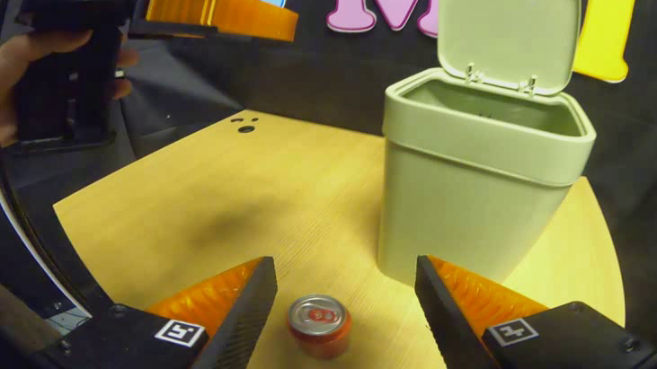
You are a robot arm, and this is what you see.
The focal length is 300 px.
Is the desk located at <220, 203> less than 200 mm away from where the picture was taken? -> No.
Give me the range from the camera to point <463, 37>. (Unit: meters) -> 0.311 m.
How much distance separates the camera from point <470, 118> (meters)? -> 0.200 m.
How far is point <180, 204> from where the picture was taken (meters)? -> 0.522 m.
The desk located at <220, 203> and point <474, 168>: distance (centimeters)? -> 45.9 cm.
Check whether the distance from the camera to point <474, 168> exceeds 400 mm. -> No.
